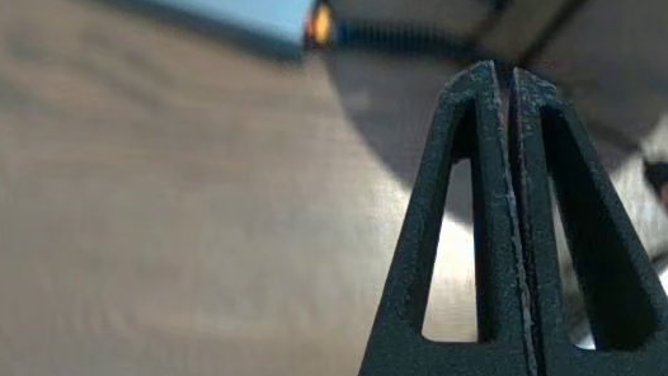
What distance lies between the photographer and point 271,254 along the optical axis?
26.16 inches

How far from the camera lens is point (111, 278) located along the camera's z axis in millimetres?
652

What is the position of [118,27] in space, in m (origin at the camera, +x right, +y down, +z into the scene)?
(-0.172, -0.131, 0.683)

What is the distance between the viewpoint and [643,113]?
72.0 cm

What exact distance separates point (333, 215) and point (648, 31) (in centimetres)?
34.4

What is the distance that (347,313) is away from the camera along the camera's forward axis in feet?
2.177

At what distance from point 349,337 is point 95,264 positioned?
0.657 feet

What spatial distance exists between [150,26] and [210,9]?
0.244 feet

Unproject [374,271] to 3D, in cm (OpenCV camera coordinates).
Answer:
(3.4, 6.6, 67.5)

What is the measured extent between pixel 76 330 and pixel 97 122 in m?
0.158

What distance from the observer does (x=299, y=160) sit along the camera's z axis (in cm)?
67.5

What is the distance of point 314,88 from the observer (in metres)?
0.686

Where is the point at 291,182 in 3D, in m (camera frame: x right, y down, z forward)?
(-0.032, -0.006, 0.673)

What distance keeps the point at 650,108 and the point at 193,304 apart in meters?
0.428

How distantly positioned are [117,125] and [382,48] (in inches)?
8.71

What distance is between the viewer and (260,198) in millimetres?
669

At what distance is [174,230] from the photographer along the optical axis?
0.661 meters

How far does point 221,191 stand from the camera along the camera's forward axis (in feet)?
2.189
